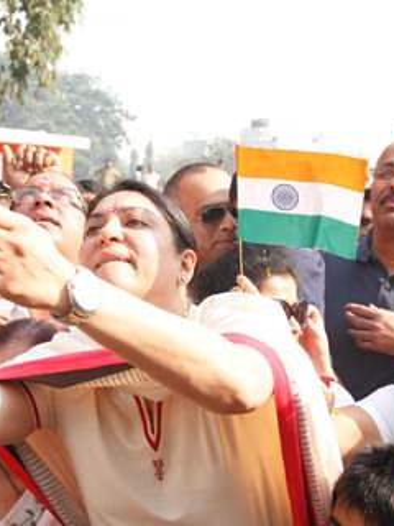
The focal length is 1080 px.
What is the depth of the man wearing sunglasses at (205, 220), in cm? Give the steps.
Edges: (189, 163), (226, 251)
Physical span ≈ 35.8 cm
Span in pixels = √((226 − 189)² + (251 − 163)²) = 95 px
Depth = focal length × physical span ÷ span in pixels = 1080 × 35.8 ÷ 95 = 407.0 cm
